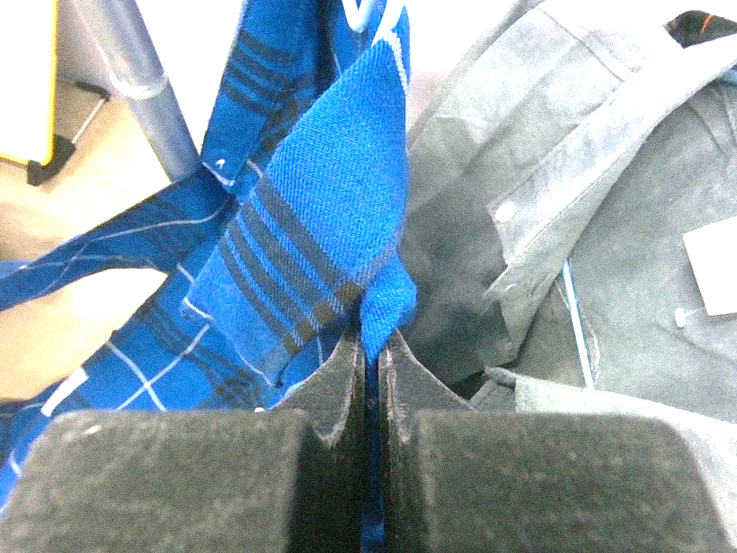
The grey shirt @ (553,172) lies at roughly two hundred seventeen millimetres from the camera.
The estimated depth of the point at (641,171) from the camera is one hundred ninety-eight millimetres.
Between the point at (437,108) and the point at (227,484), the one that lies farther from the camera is the point at (437,108).
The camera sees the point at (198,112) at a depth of six hundred eight millimetres.
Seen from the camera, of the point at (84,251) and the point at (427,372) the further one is the point at (84,251).
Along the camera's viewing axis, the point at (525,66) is two hundred sixty millimetres out.
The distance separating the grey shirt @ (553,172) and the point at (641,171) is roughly thirty-eight millimetres.
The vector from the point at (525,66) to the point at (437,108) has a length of seventy-seven millimetres.
